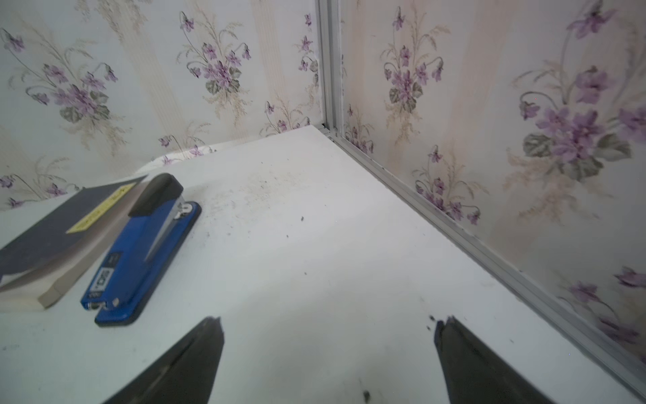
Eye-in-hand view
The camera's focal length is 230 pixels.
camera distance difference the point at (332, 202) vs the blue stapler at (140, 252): 0.080 m
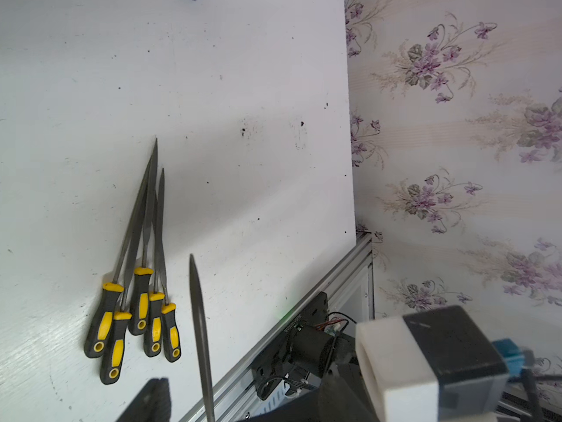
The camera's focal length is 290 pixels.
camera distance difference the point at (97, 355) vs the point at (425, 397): 0.115 m
